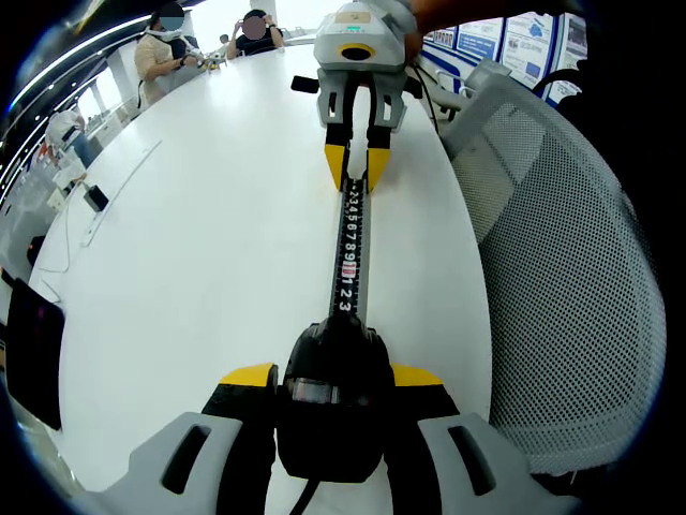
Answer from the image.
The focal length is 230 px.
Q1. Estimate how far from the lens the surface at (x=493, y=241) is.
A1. Estimated at 8.9 inches.

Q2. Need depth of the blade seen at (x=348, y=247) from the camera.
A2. 7.9 inches.

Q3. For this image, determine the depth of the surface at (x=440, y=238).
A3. Maybe 8.3 inches.

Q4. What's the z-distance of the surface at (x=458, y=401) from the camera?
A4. Roughly 5.4 inches.

